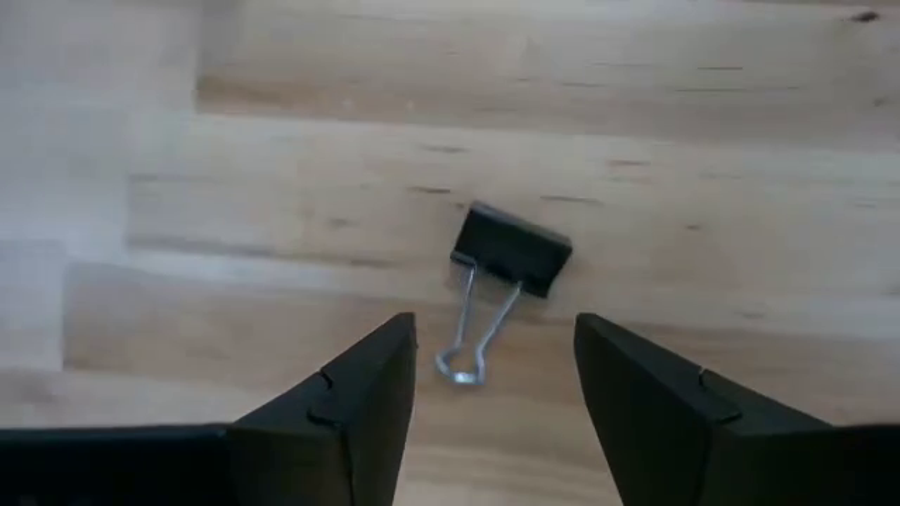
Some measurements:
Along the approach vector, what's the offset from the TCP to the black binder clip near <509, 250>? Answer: 38 millimetres
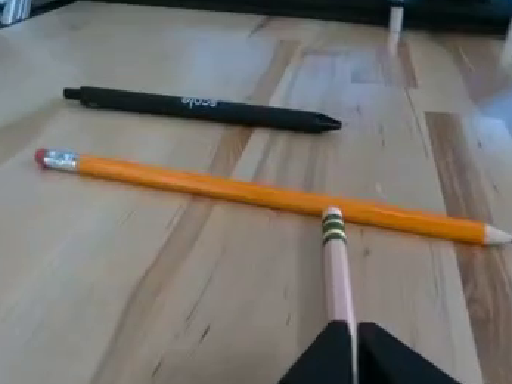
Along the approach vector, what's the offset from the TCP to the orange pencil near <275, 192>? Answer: 105 millimetres
